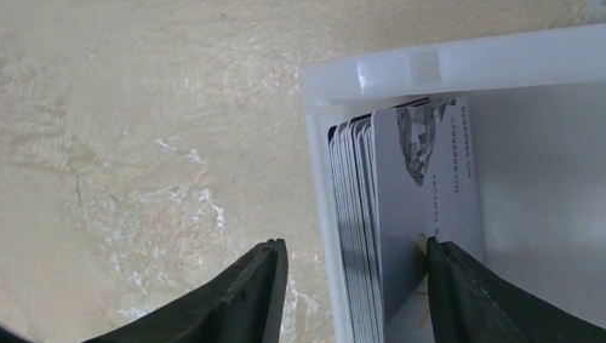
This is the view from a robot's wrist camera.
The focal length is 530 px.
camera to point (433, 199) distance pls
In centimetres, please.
15.1 centimetres.
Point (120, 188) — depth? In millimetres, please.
269 millimetres.
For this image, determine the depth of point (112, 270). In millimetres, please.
285 millimetres.
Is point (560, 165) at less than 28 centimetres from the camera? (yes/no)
Yes.
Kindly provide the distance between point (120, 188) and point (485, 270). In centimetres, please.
20.4 centimetres.
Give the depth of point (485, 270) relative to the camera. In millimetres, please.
109 millimetres.
